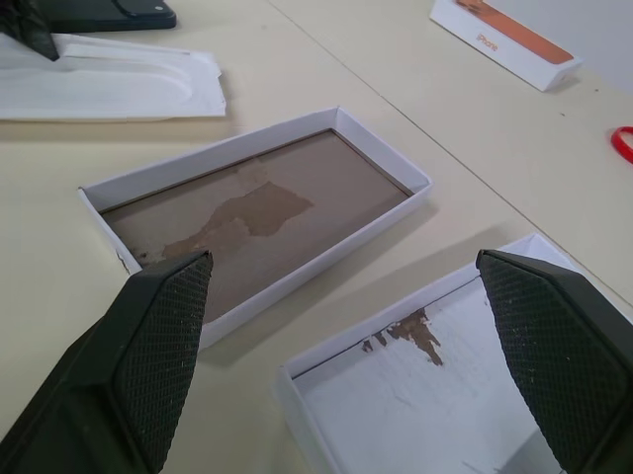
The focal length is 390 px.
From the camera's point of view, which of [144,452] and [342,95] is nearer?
[144,452]

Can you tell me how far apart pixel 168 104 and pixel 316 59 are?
0.171 meters

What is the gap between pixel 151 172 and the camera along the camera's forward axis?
0.213 meters

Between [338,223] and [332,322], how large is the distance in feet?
0.225

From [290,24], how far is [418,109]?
0.179 meters

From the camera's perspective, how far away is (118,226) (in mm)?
199

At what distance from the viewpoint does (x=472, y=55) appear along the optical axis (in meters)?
0.497

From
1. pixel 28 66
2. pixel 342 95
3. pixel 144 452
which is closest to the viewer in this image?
pixel 144 452

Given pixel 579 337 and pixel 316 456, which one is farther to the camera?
pixel 316 456

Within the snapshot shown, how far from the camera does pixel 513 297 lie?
86mm

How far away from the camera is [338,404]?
169mm

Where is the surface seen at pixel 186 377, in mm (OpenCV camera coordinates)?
(-26, 30, 81)

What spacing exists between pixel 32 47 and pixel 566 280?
341 millimetres

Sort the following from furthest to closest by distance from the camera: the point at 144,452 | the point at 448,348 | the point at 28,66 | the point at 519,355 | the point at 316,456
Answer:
1. the point at 28,66
2. the point at 448,348
3. the point at 316,456
4. the point at 519,355
5. the point at 144,452

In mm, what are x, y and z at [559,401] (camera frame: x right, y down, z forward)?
(45, 30, 70)

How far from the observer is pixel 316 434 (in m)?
0.152

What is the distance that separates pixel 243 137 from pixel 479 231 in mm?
173

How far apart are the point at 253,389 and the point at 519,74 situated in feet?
1.650

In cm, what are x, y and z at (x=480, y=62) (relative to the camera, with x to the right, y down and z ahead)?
(21.3, -22.0, 48.7)

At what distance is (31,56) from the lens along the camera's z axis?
27.4cm

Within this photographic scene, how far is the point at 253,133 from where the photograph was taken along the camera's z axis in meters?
0.253

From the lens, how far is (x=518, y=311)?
0.084 meters
